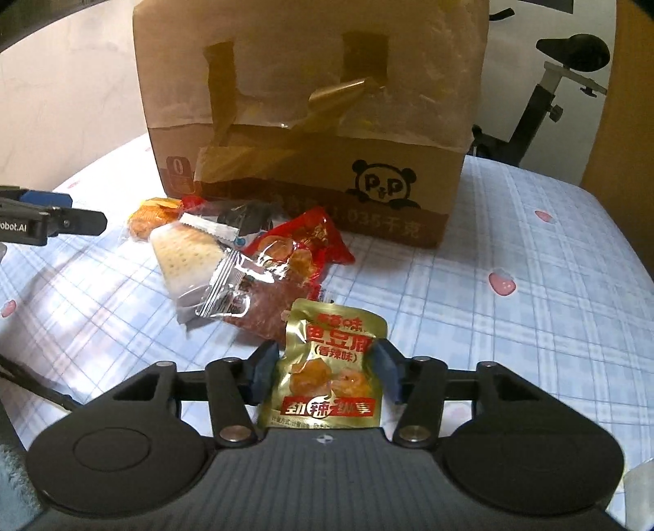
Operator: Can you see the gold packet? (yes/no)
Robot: yes
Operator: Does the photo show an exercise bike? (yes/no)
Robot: yes
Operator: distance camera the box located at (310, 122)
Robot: 0.176 metres
